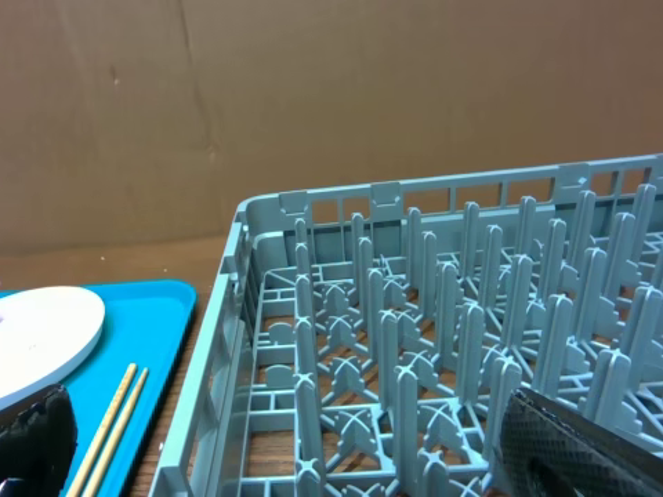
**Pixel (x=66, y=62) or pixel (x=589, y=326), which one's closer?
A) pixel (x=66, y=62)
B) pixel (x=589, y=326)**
B)

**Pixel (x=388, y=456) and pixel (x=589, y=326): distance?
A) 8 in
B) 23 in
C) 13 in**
A)

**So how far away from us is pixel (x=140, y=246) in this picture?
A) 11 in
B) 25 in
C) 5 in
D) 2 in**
B)

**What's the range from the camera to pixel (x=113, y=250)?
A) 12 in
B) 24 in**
B)

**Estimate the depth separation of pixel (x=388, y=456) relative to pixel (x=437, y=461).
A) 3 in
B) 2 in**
B)

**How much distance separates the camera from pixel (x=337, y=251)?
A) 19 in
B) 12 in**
A)

